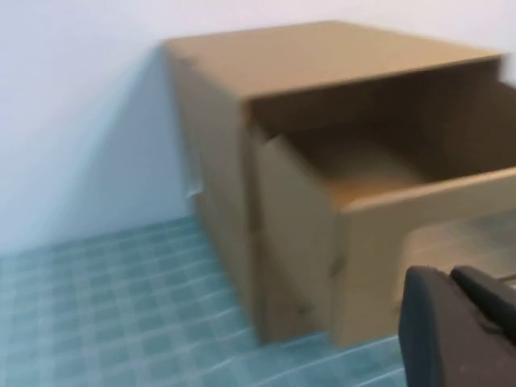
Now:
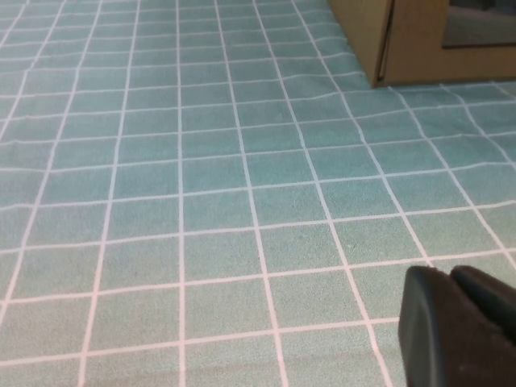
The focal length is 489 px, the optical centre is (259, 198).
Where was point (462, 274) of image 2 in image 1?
on the gripper
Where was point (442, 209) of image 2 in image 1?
out of view
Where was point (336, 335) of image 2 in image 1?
out of view
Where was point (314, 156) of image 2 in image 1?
out of view
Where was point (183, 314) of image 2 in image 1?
out of view
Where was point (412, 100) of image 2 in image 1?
[290, 358]
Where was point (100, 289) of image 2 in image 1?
out of view
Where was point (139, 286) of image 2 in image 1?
out of view
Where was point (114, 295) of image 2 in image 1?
out of view
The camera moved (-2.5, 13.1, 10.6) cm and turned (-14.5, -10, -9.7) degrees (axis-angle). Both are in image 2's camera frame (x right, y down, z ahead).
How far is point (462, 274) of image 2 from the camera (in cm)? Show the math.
Match in image 1: it moves with the camera, so can't triangulate
Depth: about 10.9 cm
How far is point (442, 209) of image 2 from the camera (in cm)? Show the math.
Match in image 1: out of view, so can't triangulate
Depth: about 32.1 cm
